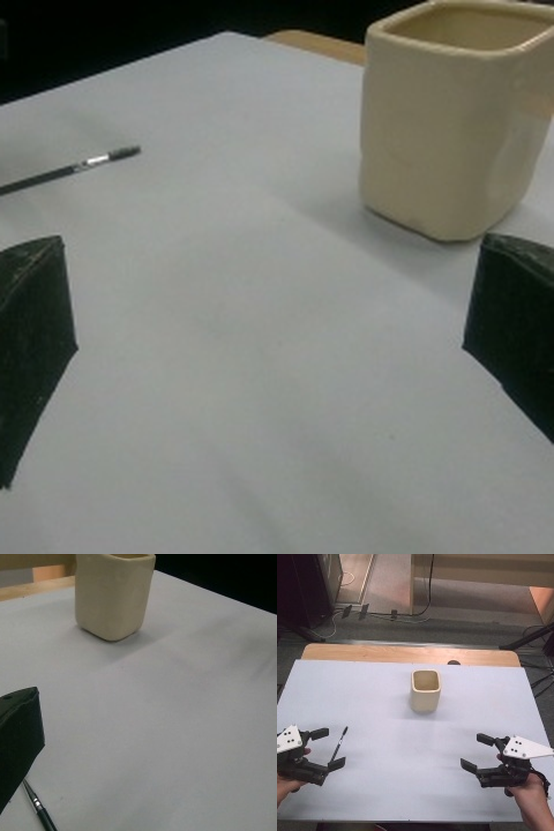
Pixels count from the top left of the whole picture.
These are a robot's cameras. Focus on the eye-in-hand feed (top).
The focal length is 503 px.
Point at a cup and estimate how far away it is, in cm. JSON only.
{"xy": [460, 114], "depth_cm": 23.3}
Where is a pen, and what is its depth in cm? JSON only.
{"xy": [22, 186], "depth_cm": 40.1}
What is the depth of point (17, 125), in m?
0.496
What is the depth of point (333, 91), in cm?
47.5
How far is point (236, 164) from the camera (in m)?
0.388
